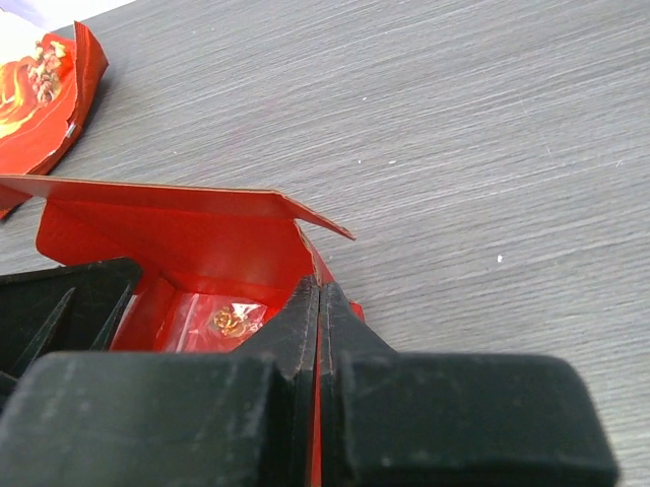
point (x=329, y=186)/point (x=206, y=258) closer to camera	point (x=206, y=258)
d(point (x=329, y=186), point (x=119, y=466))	24 cm
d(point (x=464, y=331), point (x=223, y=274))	13 cm
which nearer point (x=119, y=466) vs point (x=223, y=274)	point (x=119, y=466)
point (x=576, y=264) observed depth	20 cm
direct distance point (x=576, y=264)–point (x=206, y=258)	18 cm
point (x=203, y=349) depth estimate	22 cm
